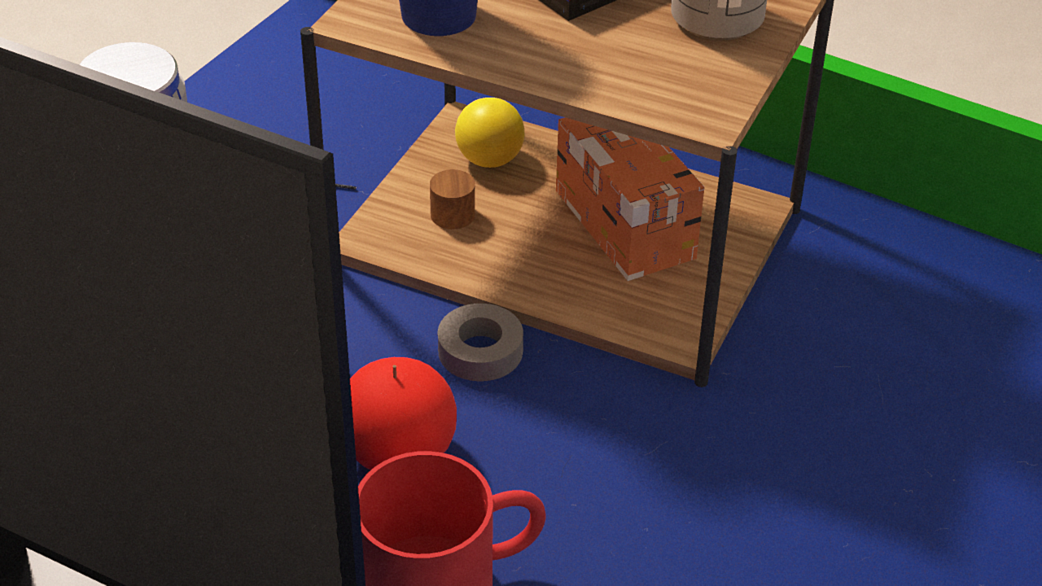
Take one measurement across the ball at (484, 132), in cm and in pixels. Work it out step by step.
Real size ~ 5.6 cm
Edge pixels: (455, 132), (524, 132)
Size in pixels = 524 - 455 = 69 px
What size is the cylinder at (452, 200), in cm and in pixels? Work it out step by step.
Real size ~ 4.7 cm
Edge pixels: (452, 169), (452, 229)
Size in pixels = 229 - 169 = 60 px
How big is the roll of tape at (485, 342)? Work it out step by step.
Real size ~ 6.1 cm
Edge pixels: (438, 342), (523, 342)
Size in pixels = 523 - 438 = 85 px
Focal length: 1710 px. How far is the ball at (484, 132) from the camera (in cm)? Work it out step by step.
Depth = focal length * real size / size in pixels = 1710 * 5.6 / 69 = 138.8 cm
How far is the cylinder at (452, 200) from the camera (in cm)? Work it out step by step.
Depth = focal length * real size / size in pixels = 1710 * 4.7 / 60 = 133.9 cm
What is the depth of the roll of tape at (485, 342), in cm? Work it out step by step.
Depth = focal length * real size / size in pixels = 1710 * 6.1 / 85 = 122.7 cm
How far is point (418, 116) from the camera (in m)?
1.468
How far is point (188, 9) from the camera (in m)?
3.183
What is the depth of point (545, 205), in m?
1.365
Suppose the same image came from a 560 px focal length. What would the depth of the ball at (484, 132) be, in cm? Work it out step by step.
Depth = focal length * real size / size in pixels = 560 * 5.6 / 69 = 45.4 cm
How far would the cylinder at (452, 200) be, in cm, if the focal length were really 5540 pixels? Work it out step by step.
Depth = focal length * real size / size in pixels = 5540 * 4.7 / 60 = 434.0 cm
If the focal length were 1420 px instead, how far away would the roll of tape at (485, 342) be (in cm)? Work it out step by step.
Depth = focal length * real size / size in pixels = 1420 * 6.1 / 85 = 101.9 cm
